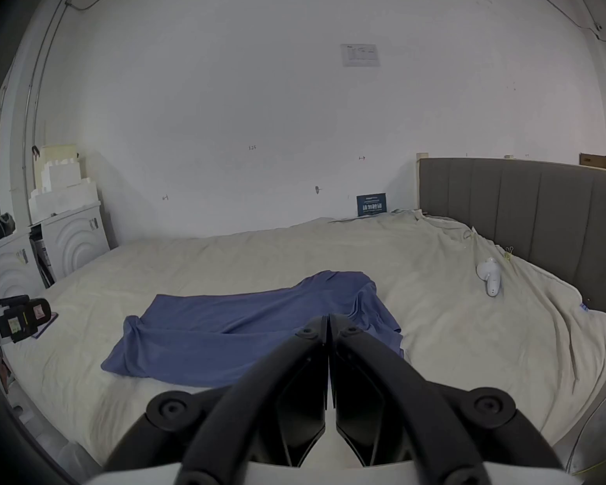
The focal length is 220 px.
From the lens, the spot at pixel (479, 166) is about 56 centimeters away.
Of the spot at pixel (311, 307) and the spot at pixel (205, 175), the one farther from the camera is the spot at pixel (205, 175).
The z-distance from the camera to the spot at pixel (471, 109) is 99 centimeters.
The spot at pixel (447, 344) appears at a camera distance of 32 centimeters.
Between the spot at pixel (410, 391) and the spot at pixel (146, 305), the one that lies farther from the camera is the spot at pixel (146, 305).
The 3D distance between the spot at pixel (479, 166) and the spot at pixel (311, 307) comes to 70 centimeters.
